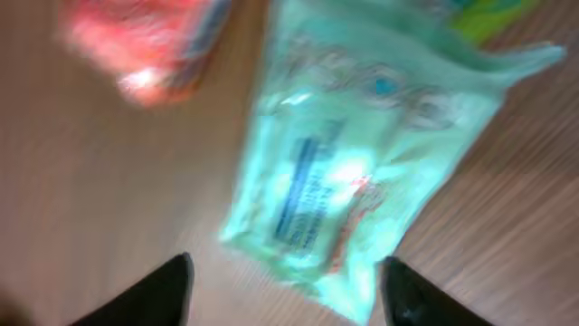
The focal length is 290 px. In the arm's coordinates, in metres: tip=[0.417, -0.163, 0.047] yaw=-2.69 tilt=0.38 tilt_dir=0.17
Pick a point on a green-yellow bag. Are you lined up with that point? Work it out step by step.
Green-yellow bag: at (488, 14)
Spot straight below the gripper: (314, 221)
Error right in the image ~ 0.052 m
Error up in the image ~ 0.080 m
Image right, in the arm's axes = (cos(yaw), sin(yaw)) = (cos(-2.69), sin(-2.69)) = (-0.900, -0.436)
Image up, in the arm's axes = (-sin(yaw), cos(yaw)) = (0.436, -0.900)
Move = error right * image right + error up * image up = 0.052 * (-0.900, -0.436) + 0.080 * (0.436, -0.900) = (-0.012, -0.095) m
Target = tip + move = (0.417, -0.163) + (-0.012, -0.095) = (0.405, -0.258) m
Distance to move = sqrt((-0.012)**2 + (-0.095)**2) = 0.096 m
Lined up (within 0.02 m)? 0.096 >= 0.02, so no
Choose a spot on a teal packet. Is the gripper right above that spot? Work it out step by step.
Teal packet: at (362, 172)
Spot straight below the gripper: (314, 221)
Error right in the image ~ 0.017 m
Error up in the image ~ 0.024 m
Image right, in the arm's axes = (cos(yaw), sin(yaw)) = (cos(-2.69), sin(-2.69)) = (-0.900, -0.436)
Image up, in the arm's axes = (-sin(yaw), cos(yaw)) = (0.436, -0.900)
Move = error right * image right + error up * image up = 0.017 * (-0.900, -0.436) + 0.024 * (0.436, -0.900) = (-0.005, -0.029) m
Target = tip + move = (0.417, -0.163) + (-0.005, -0.029) = (0.412, -0.192) m
Distance to move = sqrt((-0.005)**2 + (-0.029)**2) = 0.029 m
Lined up (within 0.02 m)? 0.029 >= 0.02, so no
